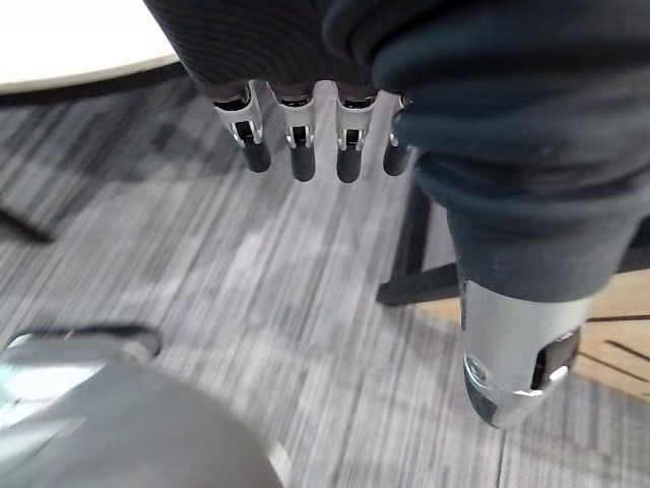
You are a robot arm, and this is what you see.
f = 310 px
[request] depth of the spot at pixel (523, 109)
[centimeters] No need to be exact. Answer in JSON.
[reply] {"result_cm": 4}
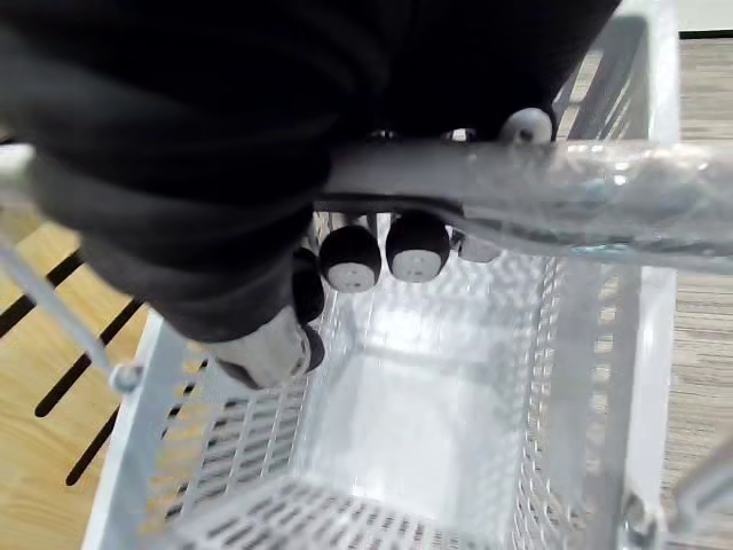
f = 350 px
[request] depth of the spot at pixel (570, 485)
[centimeters] No need to be exact. Answer in JSON.
[reply] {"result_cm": 17}
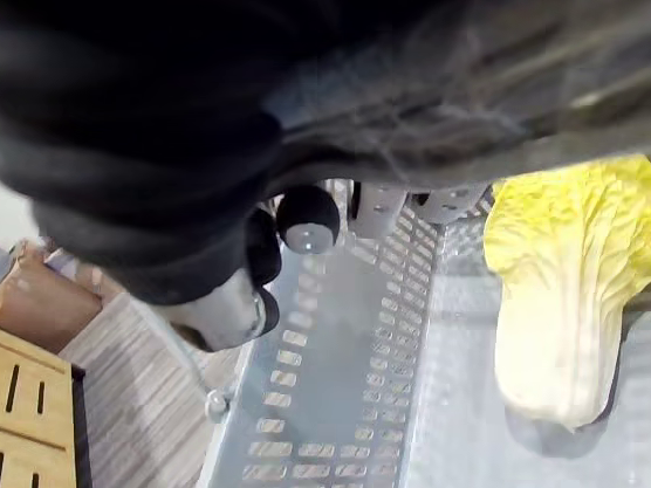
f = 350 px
[request] depth of the spot at pixel (481, 143)
[centimeters] No need to be exact. Answer in JSON.
[reply] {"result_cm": 6}
